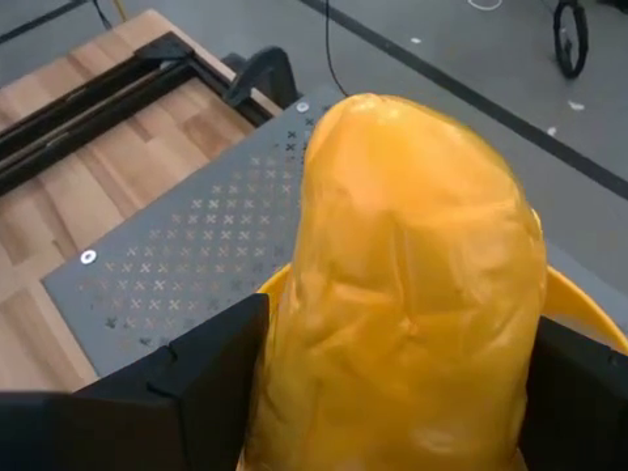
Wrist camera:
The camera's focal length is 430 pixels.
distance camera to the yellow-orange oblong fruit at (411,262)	67 millimetres.
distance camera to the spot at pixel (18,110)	584 millimetres.
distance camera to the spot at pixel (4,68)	2156 millimetres.
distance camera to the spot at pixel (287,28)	2060 millimetres.
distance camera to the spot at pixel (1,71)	2147 millimetres.
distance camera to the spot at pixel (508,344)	69 millimetres.
